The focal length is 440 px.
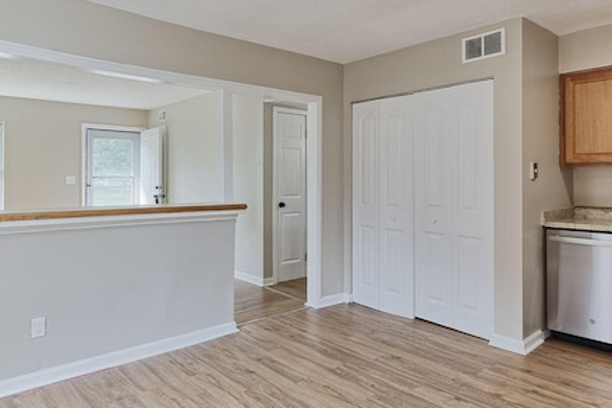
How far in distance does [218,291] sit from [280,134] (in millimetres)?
2323

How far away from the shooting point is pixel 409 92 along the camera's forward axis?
3.89 metres

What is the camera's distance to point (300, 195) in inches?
222

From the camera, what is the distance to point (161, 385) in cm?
290

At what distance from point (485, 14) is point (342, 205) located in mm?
2278

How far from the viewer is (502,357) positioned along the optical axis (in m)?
3.15

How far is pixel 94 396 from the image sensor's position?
2.78 metres

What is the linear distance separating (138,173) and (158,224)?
14.6 ft

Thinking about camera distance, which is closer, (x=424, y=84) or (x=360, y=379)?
(x=360, y=379)

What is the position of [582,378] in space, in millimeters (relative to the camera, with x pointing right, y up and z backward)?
(1763, -1105, -2780)

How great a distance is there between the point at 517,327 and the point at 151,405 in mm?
2513

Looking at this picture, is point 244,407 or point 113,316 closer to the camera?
point 244,407

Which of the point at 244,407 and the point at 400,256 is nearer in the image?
the point at 244,407

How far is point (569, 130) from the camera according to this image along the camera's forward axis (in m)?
3.47

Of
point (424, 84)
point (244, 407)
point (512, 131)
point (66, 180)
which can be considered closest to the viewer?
point (244, 407)

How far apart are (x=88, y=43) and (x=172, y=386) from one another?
2292 millimetres

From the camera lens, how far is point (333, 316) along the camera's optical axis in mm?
4162

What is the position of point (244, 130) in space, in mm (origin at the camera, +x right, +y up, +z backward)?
(-761, 941, -5540)

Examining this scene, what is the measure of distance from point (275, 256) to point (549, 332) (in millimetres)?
3097

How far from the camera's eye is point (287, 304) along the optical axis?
4.60m

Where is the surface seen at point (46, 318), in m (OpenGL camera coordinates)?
(-1.63, -0.71, -2.96)

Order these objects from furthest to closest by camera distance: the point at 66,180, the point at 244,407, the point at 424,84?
the point at 66,180
the point at 424,84
the point at 244,407

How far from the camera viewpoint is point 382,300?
4.31 metres
